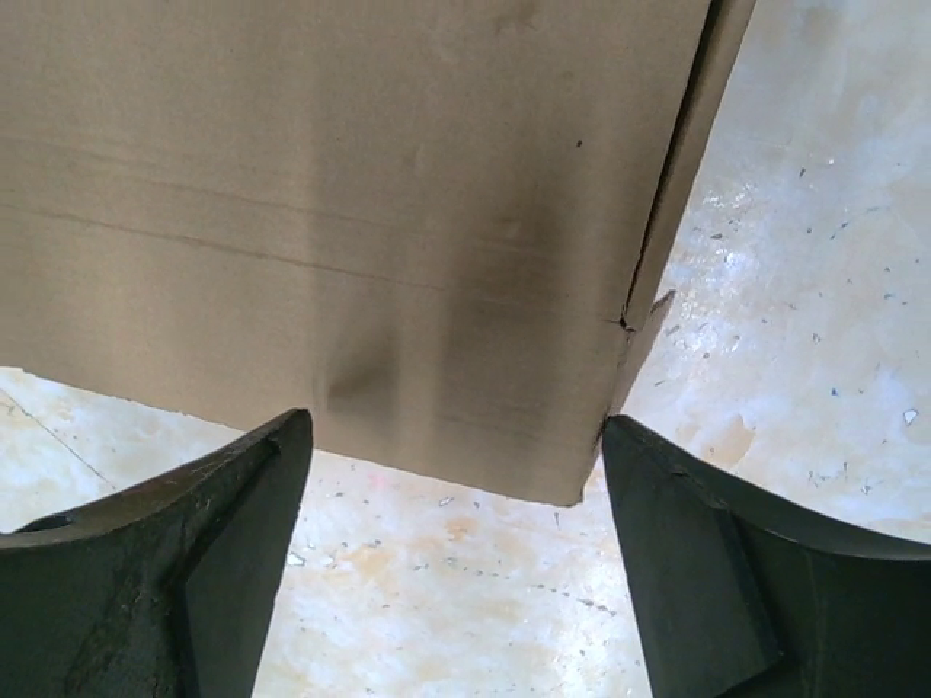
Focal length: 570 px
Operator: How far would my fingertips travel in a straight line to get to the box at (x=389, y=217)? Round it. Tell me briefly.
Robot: Close to 6cm.
